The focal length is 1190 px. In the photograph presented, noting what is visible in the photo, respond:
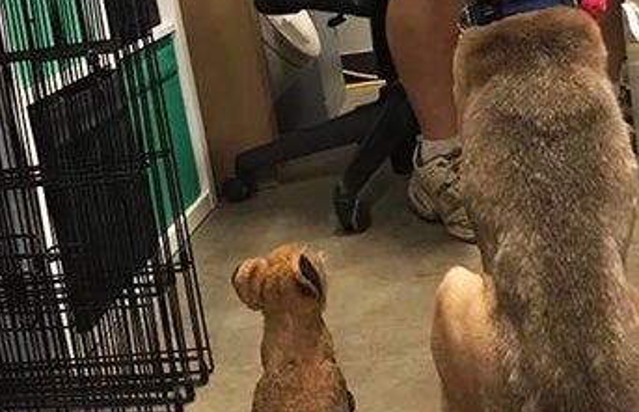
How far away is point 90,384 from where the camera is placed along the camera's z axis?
6.05 ft

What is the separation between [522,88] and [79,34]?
0.77m

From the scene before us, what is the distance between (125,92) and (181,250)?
0.84 feet

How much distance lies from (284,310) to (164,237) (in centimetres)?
31

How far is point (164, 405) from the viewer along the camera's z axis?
71.1 inches

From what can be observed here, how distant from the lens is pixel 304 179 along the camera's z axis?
3069 millimetres

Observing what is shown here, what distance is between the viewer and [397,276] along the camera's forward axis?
220 centimetres

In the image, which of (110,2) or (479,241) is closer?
(479,241)

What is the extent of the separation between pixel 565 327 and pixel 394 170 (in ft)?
5.58

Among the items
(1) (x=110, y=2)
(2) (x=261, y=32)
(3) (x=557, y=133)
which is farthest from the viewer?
(2) (x=261, y=32)

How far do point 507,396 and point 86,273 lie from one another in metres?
0.79

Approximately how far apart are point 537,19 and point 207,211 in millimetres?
1595

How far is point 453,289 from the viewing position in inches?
57.0

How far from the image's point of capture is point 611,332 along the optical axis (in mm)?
1285

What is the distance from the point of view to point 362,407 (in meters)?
1.71

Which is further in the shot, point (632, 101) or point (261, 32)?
point (261, 32)

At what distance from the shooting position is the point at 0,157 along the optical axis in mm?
1818

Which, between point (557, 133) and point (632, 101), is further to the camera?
point (632, 101)

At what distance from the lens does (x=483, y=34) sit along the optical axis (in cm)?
144

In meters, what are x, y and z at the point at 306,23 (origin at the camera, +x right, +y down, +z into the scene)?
(-0.04, -0.54, 3.51)

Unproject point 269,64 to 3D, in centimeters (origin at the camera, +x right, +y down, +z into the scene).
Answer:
(-14, -39, 324)

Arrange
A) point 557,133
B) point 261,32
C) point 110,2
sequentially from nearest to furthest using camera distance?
point 557,133, point 110,2, point 261,32

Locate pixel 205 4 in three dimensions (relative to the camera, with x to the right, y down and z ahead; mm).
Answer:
(-285, -507, 2998)
